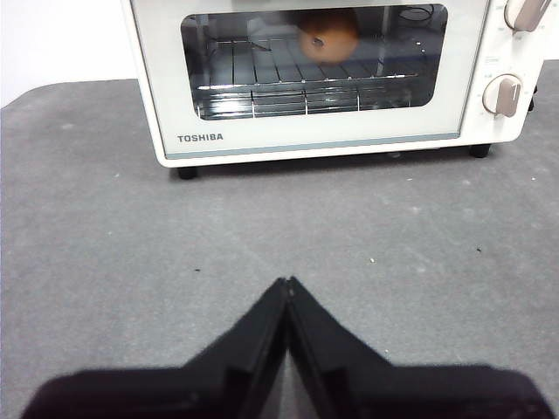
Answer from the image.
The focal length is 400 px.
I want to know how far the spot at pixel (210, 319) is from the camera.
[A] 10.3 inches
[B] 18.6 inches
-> [A]
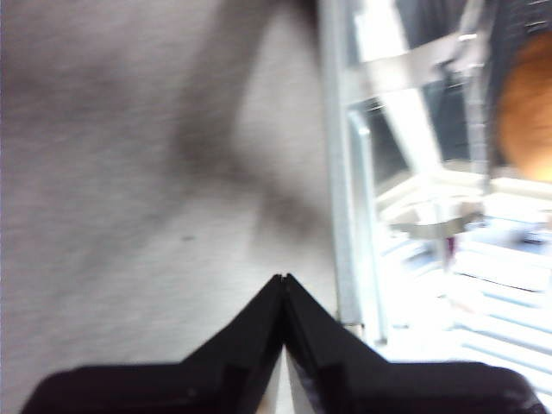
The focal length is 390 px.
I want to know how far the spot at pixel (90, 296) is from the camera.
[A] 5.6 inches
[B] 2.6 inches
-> [A]
